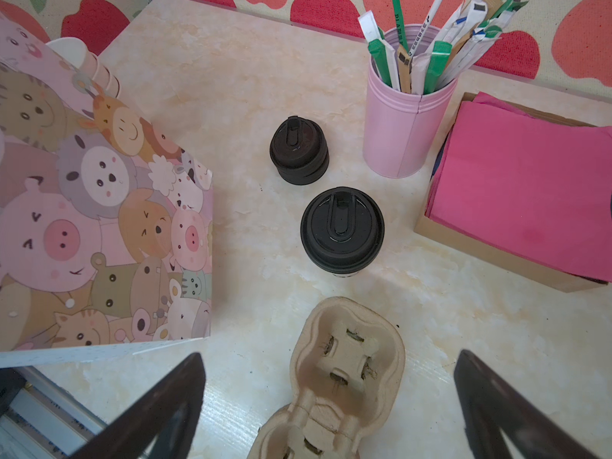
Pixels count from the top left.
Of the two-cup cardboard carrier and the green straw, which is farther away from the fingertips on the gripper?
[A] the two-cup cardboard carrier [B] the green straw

[B]

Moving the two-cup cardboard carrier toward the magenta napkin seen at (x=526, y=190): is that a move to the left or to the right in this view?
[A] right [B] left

[A]

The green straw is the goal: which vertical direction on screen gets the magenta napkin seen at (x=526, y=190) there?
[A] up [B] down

[A]

